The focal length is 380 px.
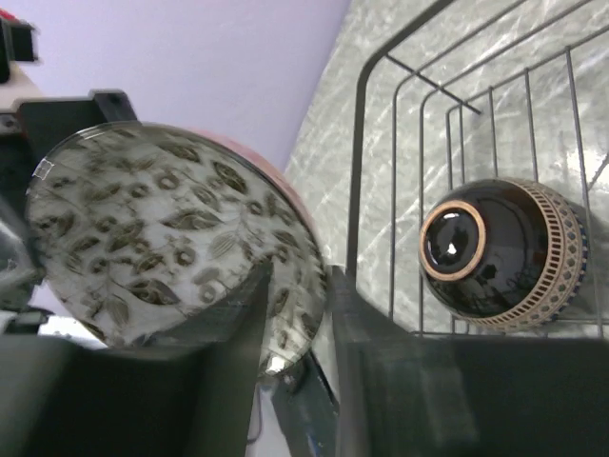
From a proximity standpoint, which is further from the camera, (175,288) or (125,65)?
(125,65)

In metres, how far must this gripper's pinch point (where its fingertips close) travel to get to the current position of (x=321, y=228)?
0.42

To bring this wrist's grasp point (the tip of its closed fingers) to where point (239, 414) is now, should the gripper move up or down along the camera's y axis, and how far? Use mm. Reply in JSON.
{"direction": "down", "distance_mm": 24}

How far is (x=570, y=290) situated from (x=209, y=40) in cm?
63.0

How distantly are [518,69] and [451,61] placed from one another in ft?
0.28

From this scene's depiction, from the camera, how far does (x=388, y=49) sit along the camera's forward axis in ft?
1.00

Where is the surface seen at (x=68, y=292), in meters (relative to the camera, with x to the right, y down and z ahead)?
(-0.105, 0.029, 0.160)

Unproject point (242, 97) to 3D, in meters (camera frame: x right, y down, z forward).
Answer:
(-0.129, -0.239, 0.691)

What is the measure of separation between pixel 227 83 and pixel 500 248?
585mm

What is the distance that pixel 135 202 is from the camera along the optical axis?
0.17 metres

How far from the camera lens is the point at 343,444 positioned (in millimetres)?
80

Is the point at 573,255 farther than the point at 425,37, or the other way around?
the point at 425,37

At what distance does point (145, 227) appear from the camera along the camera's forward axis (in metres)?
0.18

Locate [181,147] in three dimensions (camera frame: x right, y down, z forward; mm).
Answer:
(-52, -32, 149)

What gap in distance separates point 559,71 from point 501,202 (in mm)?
140

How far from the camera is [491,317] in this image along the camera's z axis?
24.1 centimetres

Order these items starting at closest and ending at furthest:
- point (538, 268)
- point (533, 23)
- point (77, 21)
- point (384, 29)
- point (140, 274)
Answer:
1. point (140, 274)
2. point (538, 268)
3. point (533, 23)
4. point (384, 29)
5. point (77, 21)

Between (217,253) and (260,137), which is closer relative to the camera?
(217,253)

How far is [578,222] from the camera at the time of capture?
234 millimetres

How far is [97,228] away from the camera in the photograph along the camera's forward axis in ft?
0.54

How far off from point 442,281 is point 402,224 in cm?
17.2

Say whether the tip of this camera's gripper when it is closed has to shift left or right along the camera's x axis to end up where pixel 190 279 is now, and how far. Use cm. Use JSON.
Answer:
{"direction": "left", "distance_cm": 5.6}

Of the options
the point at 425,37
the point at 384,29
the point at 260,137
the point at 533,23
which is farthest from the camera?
the point at 260,137

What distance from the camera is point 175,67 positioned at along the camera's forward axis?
630 millimetres

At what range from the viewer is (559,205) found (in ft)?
0.77

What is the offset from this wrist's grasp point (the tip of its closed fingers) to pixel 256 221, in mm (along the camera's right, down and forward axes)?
(-21, -21, 26)
